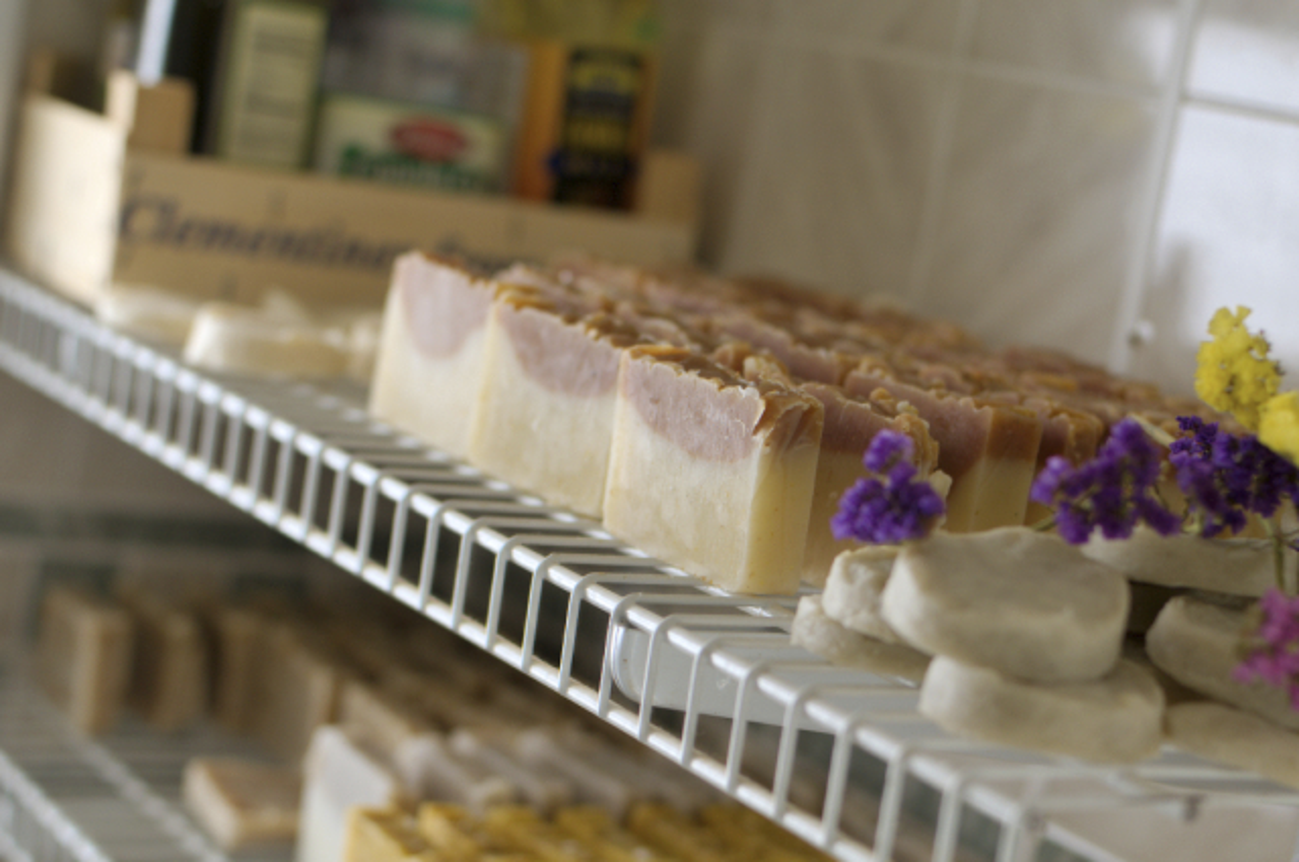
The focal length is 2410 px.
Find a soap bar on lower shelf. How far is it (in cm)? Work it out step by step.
Position in the image: (84, 656)
Opposite edges: (74, 589), (96, 733)
Size in pixels = √((96 - 74)² + (733 - 589)²) = 146 px
Actual size ≈ 7.1 cm
Distance = focal length × actual size / size in pixels = 2410 × 7.1 / 146 = 117.2 cm
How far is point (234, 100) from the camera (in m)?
1.081
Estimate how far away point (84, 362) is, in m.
1.050
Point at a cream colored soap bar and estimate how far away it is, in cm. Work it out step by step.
Position in the image: (713, 469)
Opposite edges: (632, 347), (792, 591)
Size in pixels = √((792 - 632)² + (591 - 347)²) = 292 px
Actual size ≈ 9.0 cm
Distance = focal length × actual size / size in pixels = 2410 × 9.0 / 292 = 74.3 cm
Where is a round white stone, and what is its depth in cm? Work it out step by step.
Position in the image: (1009, 603)
Opposite edges: (890, 583), (1125, 623)
Size in pixels = √((1125 - 890)² + (623 - 583)²) = 238 px
Actual size ≈ 6.3 cm
Distance = focal length × actual size / size in pixels = 2410 × 6.3 / 238 = 63.8 cm
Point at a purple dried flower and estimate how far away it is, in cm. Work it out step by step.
Position in the image: (1107, 489)
Opposite edges: (1036, 501), (1157, 477)
Size in pixels = √((1157 - 1036)² + (501 - 477)²) = 123 px
Actual size ≈ 3.3 cm
Distance = focal length × actual size / size in pixels = 2410 × 3.3 / 123 = 64.7 cm
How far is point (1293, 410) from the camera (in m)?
0.632
